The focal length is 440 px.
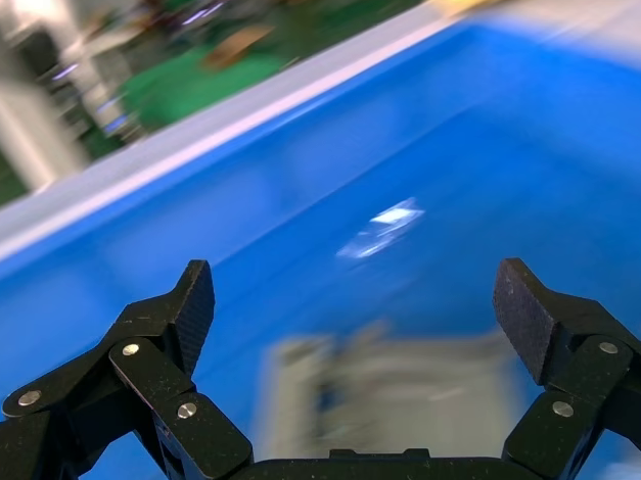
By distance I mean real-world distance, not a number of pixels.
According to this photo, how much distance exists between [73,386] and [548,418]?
0.098 m

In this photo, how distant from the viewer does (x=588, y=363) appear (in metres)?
0.099

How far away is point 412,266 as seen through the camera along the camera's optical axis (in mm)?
301

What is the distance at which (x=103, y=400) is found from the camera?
0.101 m

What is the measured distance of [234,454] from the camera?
79mm

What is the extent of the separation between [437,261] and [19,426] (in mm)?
256

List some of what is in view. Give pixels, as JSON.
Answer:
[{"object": "blurred plate", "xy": [399, 391]}]

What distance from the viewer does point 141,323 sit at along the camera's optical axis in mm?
118

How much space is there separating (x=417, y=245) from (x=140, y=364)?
0.778 feet

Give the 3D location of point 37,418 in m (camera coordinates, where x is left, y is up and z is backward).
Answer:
(0.056, -0.036, -0.088)

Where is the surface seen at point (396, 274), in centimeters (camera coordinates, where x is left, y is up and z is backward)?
(-5.1, -2.3, -29.8)

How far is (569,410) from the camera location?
8.6 centimetres

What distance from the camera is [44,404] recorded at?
3.63 inches

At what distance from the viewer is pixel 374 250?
1.029 feet
